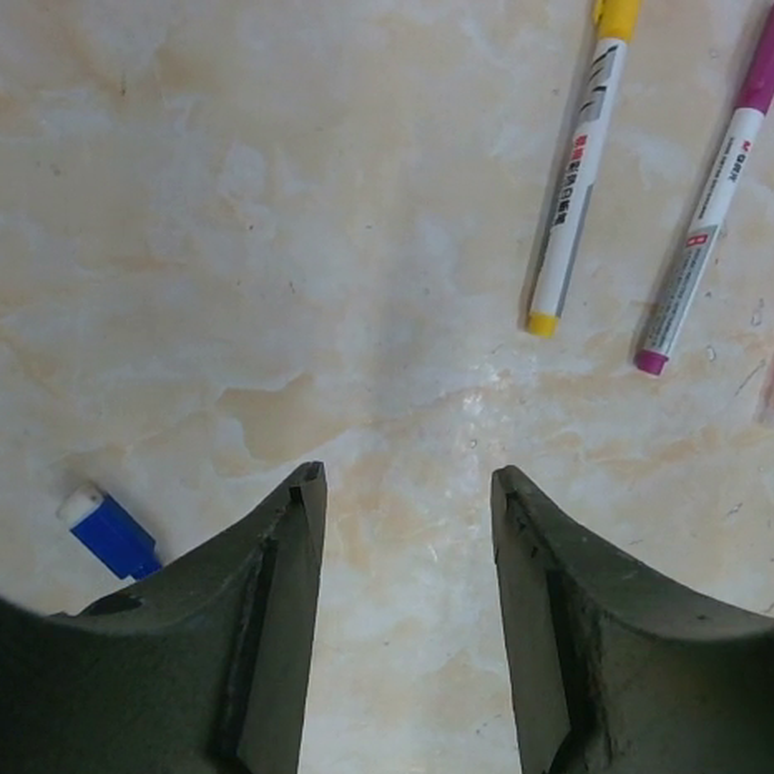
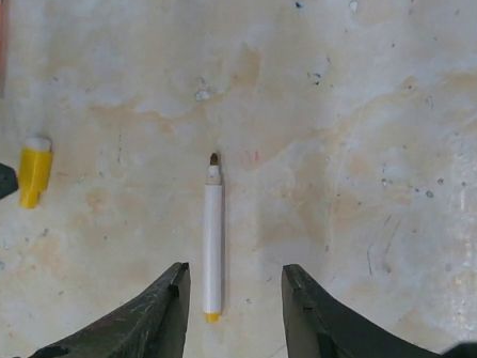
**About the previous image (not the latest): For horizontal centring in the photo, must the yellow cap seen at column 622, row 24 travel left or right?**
left

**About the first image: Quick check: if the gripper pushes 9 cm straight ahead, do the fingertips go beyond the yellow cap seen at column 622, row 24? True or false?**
false

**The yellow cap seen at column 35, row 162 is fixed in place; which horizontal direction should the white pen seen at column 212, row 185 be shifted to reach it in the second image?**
left

